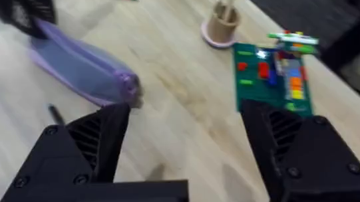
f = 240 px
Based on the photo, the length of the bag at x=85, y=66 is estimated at 22.2cm.
